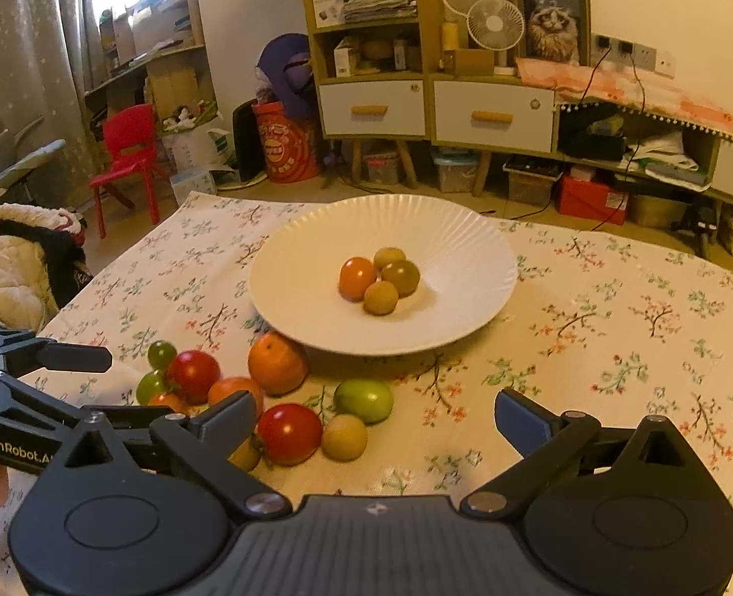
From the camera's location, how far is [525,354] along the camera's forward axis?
0.248 meters

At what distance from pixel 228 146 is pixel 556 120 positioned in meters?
1.410

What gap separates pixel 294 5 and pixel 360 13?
20.20 inches

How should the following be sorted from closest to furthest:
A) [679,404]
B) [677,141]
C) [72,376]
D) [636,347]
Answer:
[679,404]
[636,347]
[72,376]
[677,141]

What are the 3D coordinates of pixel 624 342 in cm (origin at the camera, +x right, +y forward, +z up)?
(19.8, 23.8, -3.3)

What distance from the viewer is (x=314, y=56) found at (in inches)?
42.41

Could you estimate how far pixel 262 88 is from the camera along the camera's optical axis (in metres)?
1.304

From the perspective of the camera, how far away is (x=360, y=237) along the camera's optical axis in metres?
0.358

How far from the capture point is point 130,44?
1.630 meters

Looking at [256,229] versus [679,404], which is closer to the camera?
[679,404]

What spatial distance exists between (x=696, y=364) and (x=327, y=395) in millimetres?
285

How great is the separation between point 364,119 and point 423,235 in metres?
0.960

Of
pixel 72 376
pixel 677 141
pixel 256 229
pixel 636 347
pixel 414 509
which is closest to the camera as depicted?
pixel 414 509

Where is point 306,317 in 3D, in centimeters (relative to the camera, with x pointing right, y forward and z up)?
(-4.3, 27.1, -1.4)

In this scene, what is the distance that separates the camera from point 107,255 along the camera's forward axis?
1.222 meters

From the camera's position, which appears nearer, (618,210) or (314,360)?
(314,360)

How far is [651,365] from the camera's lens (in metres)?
0.215

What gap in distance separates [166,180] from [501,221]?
1.586m

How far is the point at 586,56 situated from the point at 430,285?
3.946ft

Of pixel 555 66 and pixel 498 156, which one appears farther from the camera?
pixel 498 156

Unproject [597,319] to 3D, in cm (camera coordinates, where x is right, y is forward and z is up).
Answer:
(18.5, 26.1, -1.6)

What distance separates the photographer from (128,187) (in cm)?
166.7

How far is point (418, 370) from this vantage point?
0.250 metres
